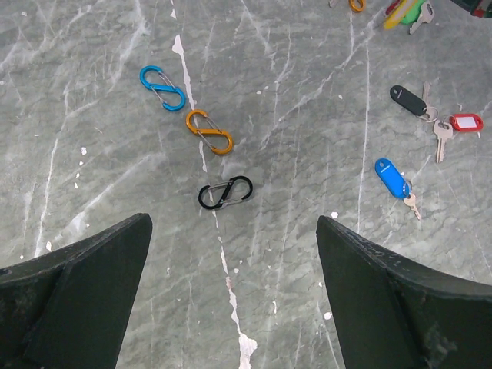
Query: Slicing the image top to bottom at a point between the blue-tagged key @ (387, 171) and the red tag @ (470, 122), would the blue-tagged key @ (387, 171) be in the left or right half?
Result: Left
Query: If this picture were rotated 180 degrees, would the red tag @ (470, 122) end up to the right or left of the blue-tagged key @ (387, 171)?
Result: Left
Query: If objects were handed over in order from the top of the image to the bottom, which of the small key @ (426, 17) or the blue-tagged key @ (387, 171) would be handed over first?
Result: The small key
